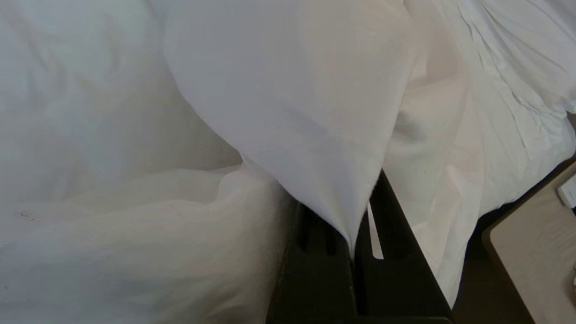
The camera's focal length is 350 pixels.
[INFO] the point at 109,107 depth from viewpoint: 12.8 in.
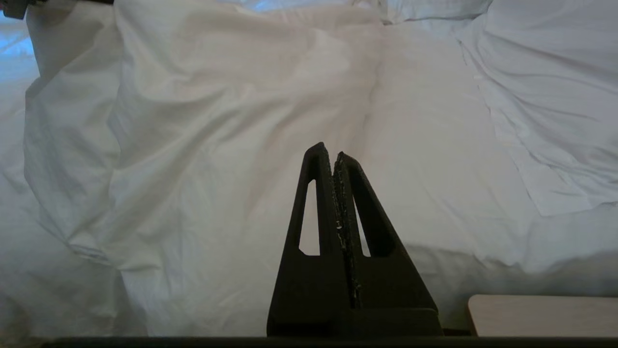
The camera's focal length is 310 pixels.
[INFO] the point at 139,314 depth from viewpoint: 14.9 in.
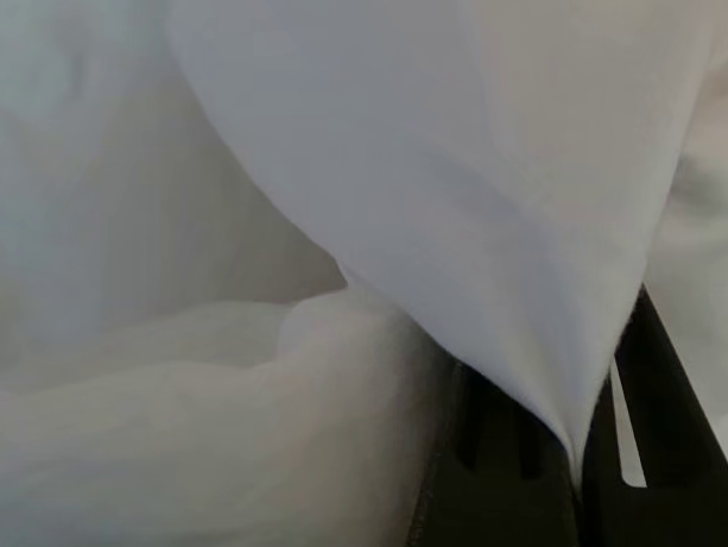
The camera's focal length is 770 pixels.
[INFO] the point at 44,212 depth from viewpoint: 13.8 in.
